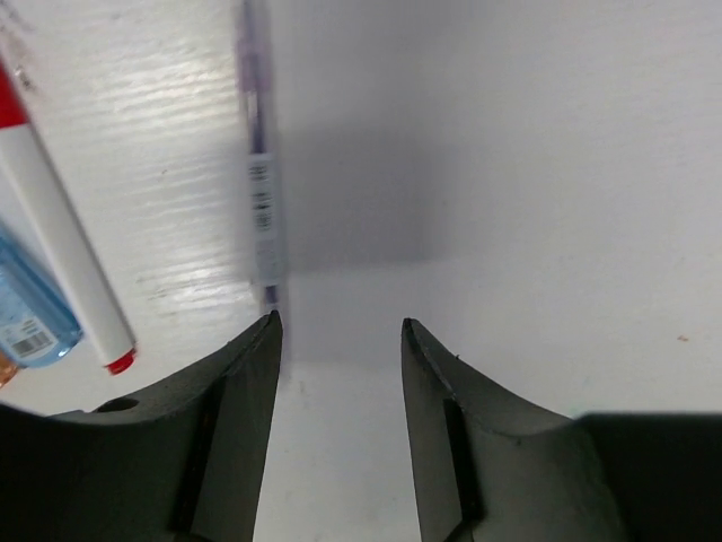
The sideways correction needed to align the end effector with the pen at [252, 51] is 1.1 in left.
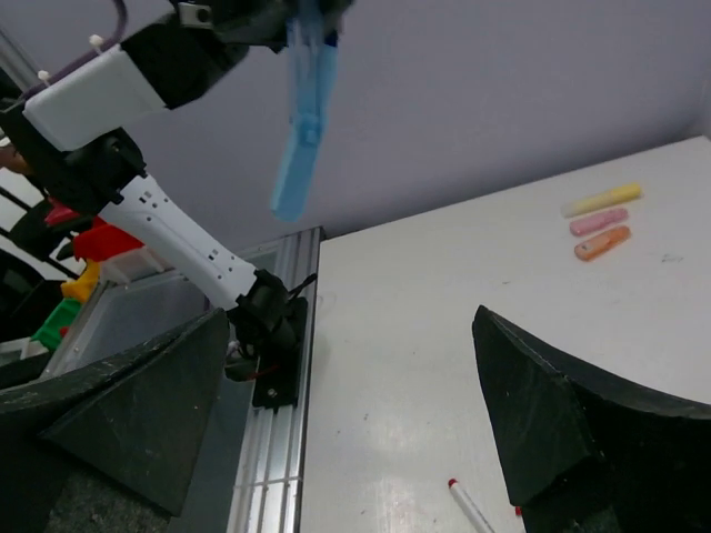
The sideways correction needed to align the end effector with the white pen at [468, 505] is 4.5 in right.
